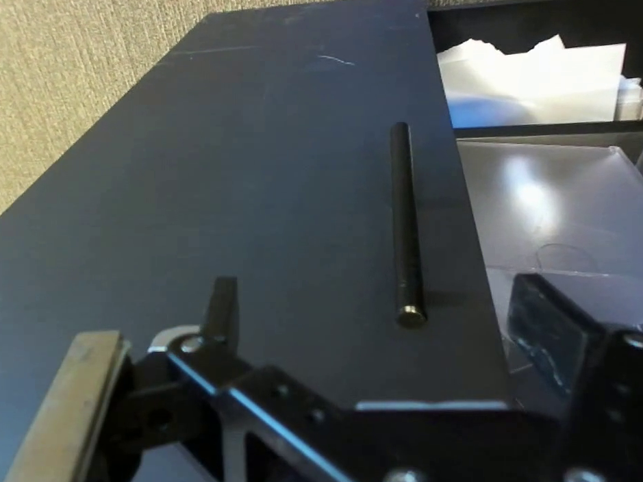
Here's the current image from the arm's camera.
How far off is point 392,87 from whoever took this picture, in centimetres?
Approximately 45.1 cm
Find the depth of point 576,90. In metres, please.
Approximately 0.665 m
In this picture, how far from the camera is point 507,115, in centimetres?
Approximately 71.8 cm
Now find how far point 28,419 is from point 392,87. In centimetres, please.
Approximately 37.5 cm
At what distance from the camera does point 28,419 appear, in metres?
Approximately 0.201 m
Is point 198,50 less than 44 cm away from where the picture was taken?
No
